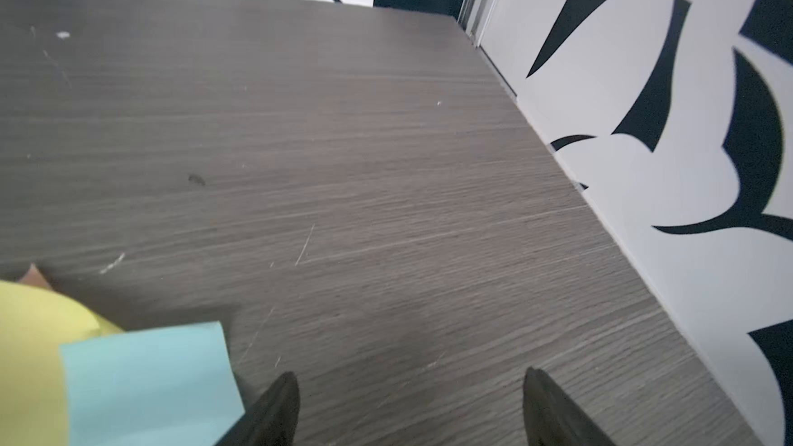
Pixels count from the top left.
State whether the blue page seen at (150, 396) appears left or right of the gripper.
left
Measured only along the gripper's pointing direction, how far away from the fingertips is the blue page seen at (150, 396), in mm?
21
